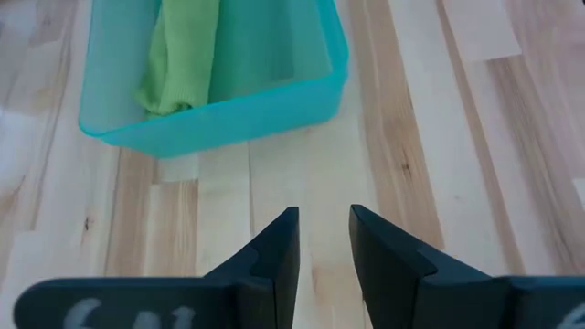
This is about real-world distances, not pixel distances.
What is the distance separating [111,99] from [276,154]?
139 mm

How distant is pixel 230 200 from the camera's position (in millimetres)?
235

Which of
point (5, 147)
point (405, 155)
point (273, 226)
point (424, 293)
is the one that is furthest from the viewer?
point (5, 147)

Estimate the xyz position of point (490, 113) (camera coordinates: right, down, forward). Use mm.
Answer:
(147, -40, 220)

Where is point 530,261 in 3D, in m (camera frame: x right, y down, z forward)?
(0.149, 0.060, 0.186)

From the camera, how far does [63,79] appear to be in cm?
31.3

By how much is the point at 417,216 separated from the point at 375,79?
0.12 m

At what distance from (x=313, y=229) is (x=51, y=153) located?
26.5 cm

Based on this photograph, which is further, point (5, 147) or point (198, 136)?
point (5, 147)

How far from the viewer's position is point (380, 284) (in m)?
0.08

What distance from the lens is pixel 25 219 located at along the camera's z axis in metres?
0.26

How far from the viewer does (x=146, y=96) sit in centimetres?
27.0

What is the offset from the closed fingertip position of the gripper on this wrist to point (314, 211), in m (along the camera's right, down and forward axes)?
(0.005, 0.014, 0.111)

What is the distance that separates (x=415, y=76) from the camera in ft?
0.79

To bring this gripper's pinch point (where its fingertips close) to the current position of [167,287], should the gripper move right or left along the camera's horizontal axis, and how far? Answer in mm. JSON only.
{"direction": "left", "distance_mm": 25}

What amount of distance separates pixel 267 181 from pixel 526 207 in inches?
7.15

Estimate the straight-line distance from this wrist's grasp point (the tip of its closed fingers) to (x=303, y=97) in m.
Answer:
0.11

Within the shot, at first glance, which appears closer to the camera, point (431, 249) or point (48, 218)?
point (431, 249)

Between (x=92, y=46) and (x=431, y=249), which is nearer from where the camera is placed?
(x=431, y=249)

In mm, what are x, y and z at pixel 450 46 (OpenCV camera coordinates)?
(129, -101, 244)

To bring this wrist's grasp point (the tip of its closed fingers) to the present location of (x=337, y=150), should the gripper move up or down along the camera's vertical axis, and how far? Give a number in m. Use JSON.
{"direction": "up", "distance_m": 0.032}

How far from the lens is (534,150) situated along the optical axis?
207 millimetres

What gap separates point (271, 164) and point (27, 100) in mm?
284

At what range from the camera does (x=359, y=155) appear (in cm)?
22.8

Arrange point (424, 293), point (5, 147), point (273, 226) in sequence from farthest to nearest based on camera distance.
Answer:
1. point (5, 147)
2. point (273, 226)
3. point (424, 293)

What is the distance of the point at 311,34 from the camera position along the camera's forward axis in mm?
271

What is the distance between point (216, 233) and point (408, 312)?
7.41 inches
